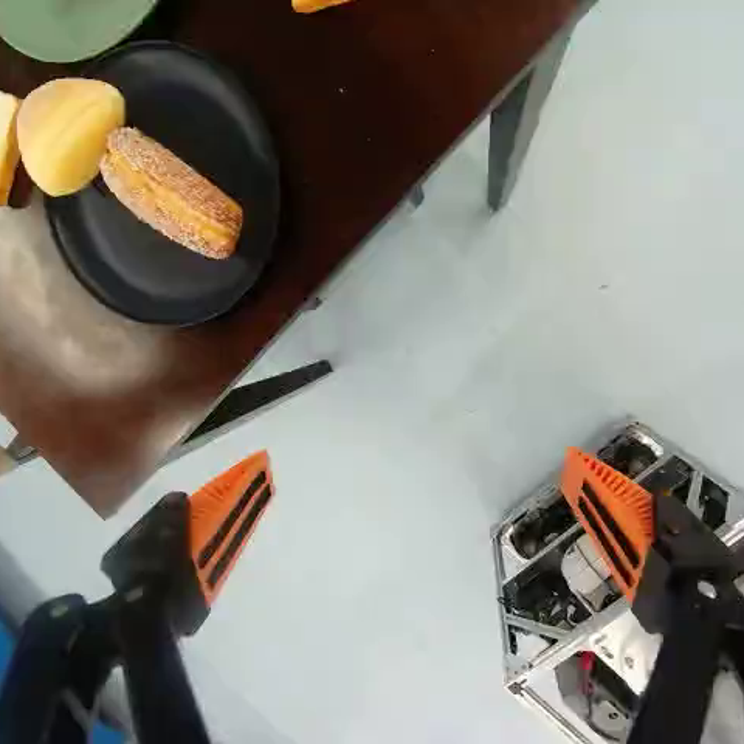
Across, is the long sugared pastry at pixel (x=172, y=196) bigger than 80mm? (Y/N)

N

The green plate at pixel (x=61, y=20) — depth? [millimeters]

335mm

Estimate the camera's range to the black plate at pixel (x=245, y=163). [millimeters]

344mm

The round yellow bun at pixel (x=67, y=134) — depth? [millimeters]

314mm

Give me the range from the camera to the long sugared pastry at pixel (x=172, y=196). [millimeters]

310mm

